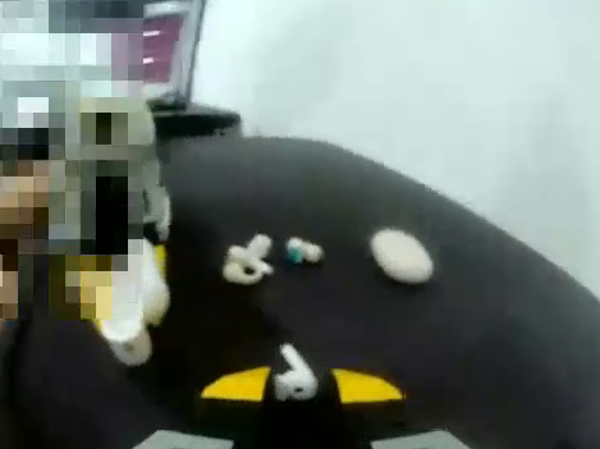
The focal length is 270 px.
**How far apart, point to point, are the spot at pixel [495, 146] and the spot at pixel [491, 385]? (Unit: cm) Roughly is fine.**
Straight line: 47 cm.

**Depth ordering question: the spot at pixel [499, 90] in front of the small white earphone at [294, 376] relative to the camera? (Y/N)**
N.

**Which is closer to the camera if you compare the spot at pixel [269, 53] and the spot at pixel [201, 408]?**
The spot at pixel [201, 408] is closest.

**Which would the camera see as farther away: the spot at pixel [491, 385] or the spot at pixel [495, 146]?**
The spot at pixel [495, 146] lies farther out.

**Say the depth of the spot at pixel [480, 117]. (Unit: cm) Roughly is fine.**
Its depth is about 43 cm.

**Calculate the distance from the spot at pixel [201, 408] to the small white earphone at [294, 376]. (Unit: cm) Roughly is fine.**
About 6 cm, straight-line.

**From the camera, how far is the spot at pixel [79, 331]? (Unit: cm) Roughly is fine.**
I'd say 11 cm.

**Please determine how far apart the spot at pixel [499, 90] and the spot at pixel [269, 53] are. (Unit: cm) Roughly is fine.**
Roughly 91 cm.

